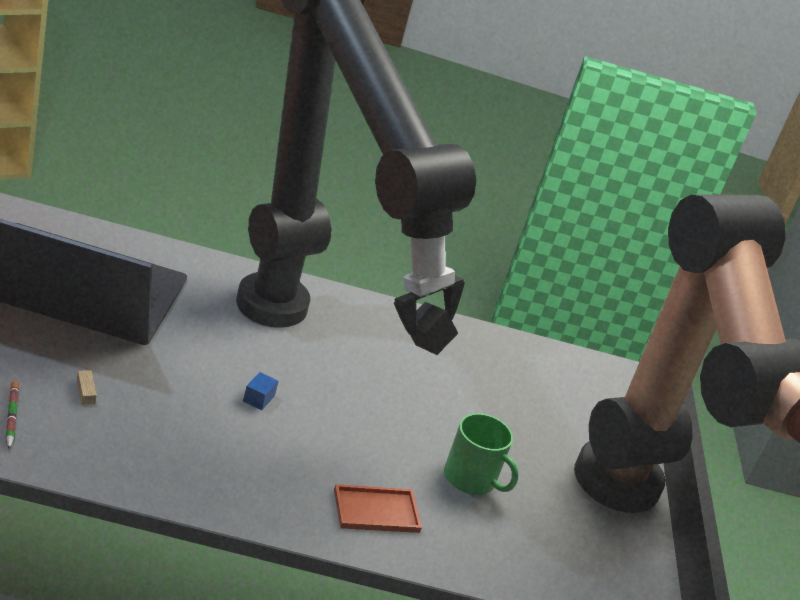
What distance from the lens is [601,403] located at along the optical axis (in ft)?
6.124

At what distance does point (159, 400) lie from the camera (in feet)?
5.996

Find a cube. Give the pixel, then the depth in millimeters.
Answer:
[433, 328], 1723 millimeters

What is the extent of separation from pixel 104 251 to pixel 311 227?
1.164 ft

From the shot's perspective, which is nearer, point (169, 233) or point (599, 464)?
point (599, 464)

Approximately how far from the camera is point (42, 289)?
6.140ft

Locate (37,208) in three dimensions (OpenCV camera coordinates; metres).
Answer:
(-0.637, -0.161, 2.165)

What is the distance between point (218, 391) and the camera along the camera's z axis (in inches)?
73.95

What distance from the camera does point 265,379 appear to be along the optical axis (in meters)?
1.880

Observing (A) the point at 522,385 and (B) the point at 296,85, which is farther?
(A) the point at 522,385

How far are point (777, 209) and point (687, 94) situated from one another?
1.277m

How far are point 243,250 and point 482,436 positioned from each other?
1.800 m

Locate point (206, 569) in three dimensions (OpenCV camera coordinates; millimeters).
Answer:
(-396, 552, 2522)

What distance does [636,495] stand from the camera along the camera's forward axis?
186.6 cm

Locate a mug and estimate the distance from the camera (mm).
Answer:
(477, 461), 1794 mm

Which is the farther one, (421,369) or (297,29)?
(421,369)

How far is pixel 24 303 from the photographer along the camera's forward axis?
1.912 metres

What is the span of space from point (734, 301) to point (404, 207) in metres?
0.448

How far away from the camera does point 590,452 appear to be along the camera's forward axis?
1925 mm
